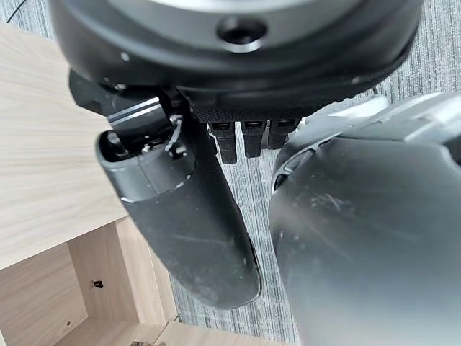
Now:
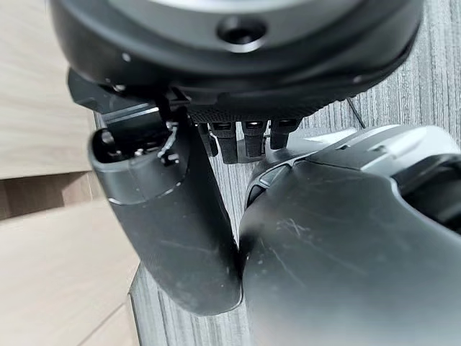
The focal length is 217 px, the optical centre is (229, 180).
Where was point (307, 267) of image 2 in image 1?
moved
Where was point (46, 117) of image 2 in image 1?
hidden
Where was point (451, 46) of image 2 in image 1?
out of view
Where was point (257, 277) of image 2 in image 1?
moved
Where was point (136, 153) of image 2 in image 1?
moved
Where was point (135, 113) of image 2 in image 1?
moved
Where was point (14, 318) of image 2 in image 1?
out of view
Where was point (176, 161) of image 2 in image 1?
moved
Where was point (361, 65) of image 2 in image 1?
on the gripper
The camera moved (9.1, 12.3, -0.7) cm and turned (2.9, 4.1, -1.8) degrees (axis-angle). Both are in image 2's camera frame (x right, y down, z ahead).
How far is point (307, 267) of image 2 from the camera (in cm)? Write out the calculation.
In image 1: it moved, so can't triangulate
Depth ≈ 7.0 cm
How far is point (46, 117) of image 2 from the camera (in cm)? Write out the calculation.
In image 1: hidden, so can't triangulate
Depth ≈ 45.0 cm
